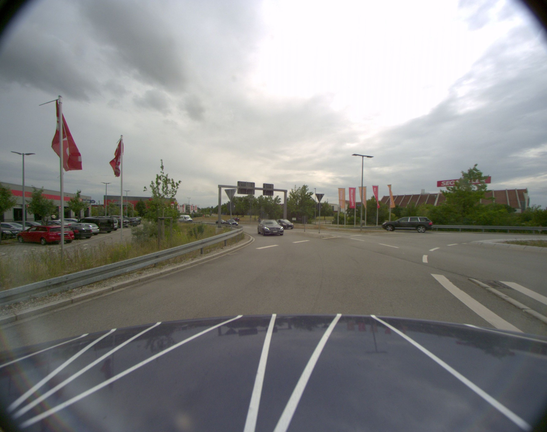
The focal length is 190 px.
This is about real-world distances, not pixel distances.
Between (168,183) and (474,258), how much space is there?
14939 mm

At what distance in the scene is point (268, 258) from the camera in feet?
24.9

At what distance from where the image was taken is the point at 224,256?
773cm

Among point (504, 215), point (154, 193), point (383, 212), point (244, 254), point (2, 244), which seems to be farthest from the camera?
point (383, 212)

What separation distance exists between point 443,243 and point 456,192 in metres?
26.2

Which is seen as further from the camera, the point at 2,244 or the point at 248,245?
the point at 2,244

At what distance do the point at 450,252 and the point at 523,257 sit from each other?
2.49 m

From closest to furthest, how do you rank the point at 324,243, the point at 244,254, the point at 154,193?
the point at 244,254, the point at 154,193, the point at 324,243

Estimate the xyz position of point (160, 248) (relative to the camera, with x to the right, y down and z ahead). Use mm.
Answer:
(-5873, 1546, 9914)

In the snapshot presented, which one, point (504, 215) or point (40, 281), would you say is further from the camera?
point (504, 215)

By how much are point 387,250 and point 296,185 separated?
44.6 meters

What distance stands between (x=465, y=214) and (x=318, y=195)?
2785 cm

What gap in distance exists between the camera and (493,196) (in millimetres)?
26960

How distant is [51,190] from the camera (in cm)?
4232

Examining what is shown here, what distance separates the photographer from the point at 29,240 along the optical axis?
16.2 m

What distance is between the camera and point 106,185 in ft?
115

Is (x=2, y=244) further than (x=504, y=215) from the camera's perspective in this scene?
No

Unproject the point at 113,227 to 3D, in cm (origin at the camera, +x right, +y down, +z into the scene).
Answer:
(-2159, 129, 2576)

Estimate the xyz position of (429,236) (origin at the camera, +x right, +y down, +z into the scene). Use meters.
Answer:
(12.86, 1.56, 15.99)

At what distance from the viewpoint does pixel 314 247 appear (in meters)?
10.3

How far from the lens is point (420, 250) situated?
931 centimetres

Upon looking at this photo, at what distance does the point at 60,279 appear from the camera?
5.15 metres

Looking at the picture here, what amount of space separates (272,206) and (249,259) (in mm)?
57123
